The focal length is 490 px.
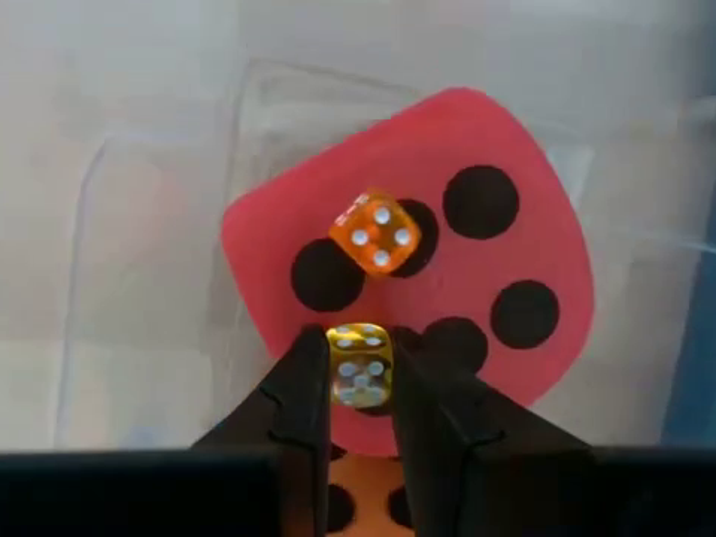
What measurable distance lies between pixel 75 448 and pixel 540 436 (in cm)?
19.9

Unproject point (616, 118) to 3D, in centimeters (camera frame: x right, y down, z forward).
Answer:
(10.5, -6.1, 20.5)

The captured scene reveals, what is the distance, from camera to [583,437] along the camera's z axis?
23.1cm

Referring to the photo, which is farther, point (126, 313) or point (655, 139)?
point (655, 139)

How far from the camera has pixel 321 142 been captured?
184 mm

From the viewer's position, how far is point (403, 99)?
0.614ft

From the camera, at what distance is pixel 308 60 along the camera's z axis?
0.178 metres

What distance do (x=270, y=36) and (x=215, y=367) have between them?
0.128 metres

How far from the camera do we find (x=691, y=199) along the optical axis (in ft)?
0.716

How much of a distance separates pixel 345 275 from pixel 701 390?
205mm

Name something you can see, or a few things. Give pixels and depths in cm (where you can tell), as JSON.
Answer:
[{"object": "small orange translucent die", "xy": [375, 236], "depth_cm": 10.8}, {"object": "red die", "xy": [469, 284]}, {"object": "small yellow translucent die", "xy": [361, 363], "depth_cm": 9.9}]

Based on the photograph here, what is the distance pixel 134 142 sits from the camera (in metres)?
0.171

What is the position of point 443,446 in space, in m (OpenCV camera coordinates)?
(0.012, 0.025, 0.070)

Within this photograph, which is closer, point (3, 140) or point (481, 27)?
point (3, 140)

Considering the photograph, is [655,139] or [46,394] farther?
[655,139]

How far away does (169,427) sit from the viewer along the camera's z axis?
7.58 inches

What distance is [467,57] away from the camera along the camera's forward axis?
0.189m
